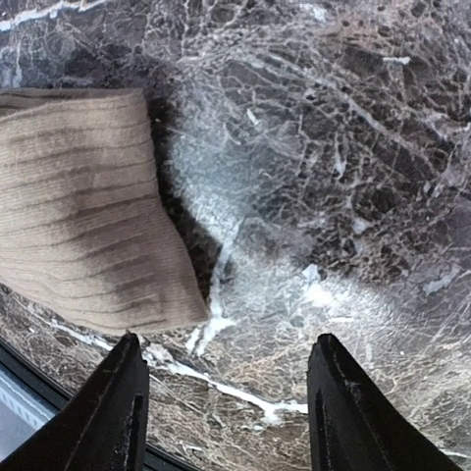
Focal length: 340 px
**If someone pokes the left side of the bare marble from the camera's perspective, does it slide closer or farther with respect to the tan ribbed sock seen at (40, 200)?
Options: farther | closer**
farther

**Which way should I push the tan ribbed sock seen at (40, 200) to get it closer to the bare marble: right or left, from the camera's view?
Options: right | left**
right

